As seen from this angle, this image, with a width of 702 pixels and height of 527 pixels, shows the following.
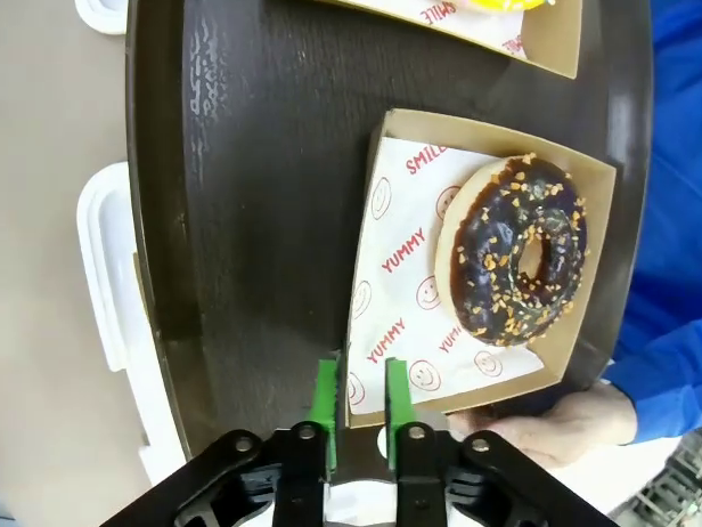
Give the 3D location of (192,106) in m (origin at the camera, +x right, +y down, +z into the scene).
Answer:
(-0.051, -0.051, 0.120)

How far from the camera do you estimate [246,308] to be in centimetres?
14.7

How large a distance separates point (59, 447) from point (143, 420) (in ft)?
0.424

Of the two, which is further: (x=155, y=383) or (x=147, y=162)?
(x=155, y=383)

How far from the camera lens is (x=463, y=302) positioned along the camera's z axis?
0.164 metres

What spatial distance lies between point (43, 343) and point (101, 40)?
28.2cm

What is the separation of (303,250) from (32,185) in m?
0.294

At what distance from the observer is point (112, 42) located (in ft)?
0.881

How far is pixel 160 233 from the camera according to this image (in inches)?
4.93

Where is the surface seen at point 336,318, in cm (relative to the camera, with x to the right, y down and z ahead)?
(-0.6, 2.2, 16.2)

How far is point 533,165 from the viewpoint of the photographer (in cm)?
16.1

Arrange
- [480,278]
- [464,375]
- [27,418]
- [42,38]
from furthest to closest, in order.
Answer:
[27,418] > [42,38] > [464,375] > [480,278]

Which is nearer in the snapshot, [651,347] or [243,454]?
[243,454]

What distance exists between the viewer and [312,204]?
0.148 m

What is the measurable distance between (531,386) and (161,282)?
18.9 centimetres

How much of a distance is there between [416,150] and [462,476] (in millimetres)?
117

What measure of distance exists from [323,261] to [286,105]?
0.192 ft

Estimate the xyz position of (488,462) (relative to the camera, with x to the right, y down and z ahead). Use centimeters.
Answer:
(3.3, 4.7, 8.7)

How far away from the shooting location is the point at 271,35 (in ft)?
0.407

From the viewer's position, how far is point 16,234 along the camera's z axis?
0.283 metres

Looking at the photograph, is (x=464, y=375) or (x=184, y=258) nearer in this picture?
(x=184, y=258)

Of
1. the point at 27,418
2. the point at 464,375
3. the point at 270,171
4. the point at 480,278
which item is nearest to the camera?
the point at 270,171

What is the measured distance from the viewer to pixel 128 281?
0.323 metres
